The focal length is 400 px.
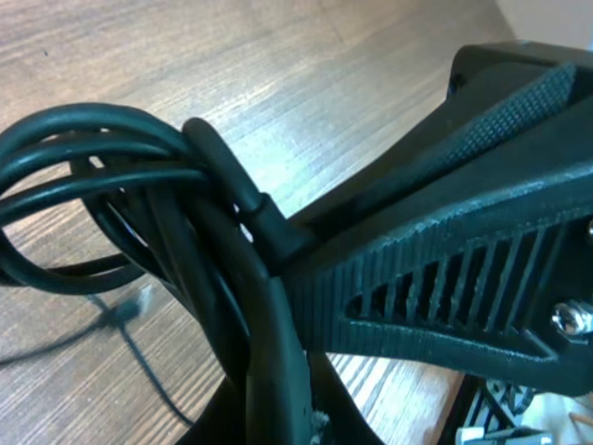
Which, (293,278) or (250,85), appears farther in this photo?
(250,85)

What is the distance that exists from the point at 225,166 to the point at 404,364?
1.151 ft

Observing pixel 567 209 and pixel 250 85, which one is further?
pixel 250 85

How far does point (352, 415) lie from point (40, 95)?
0.28 m

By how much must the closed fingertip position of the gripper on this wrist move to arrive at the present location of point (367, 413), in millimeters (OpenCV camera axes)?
(64, 128, 245)

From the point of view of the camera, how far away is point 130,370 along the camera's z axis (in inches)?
9.49

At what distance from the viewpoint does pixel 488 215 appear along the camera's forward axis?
0.07 meters

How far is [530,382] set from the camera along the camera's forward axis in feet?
0.29

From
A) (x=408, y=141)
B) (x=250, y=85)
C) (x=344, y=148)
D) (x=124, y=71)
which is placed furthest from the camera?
(x=344, y=148)

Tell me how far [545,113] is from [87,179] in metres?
0.09

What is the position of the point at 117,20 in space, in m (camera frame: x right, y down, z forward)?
(-0.133, -0.150, 0.293)

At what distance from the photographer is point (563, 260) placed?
0.247ft

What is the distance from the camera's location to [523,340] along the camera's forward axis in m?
0.09

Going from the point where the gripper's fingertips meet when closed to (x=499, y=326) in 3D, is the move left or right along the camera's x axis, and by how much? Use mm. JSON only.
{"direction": "right", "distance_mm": 46}

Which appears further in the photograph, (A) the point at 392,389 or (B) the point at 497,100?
(A) the point at 392,389

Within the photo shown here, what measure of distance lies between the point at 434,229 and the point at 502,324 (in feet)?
0.11

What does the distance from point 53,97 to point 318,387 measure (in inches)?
10.54

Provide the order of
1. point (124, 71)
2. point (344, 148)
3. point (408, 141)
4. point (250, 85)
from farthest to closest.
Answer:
point (344, 148), point (250, 85), point (124, 71), point (408, 141)

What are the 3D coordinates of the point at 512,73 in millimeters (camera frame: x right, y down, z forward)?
(49, -34, 91)

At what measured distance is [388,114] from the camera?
1.509 feet

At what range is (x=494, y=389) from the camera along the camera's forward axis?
407 mm

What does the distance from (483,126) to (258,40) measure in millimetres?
335

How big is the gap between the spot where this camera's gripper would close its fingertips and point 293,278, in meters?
0.03

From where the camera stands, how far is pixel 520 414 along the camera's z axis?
0.41 metres

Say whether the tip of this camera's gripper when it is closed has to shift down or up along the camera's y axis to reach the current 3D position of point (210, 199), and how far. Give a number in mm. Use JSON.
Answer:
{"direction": "up", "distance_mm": 39}

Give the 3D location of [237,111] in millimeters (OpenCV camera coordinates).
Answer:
(-50, -93, 337)

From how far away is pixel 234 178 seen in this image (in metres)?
0.08
